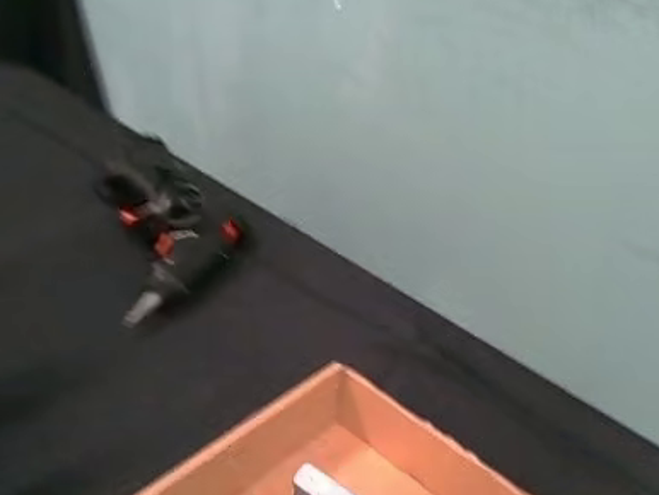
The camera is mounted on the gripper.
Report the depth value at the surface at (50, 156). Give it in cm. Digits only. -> 56.0
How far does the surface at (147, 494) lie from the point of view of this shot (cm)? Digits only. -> 26.7
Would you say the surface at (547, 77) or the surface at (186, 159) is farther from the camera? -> surface at (186, 159)
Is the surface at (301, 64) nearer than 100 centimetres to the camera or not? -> yes
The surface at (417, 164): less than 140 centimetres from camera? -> yes
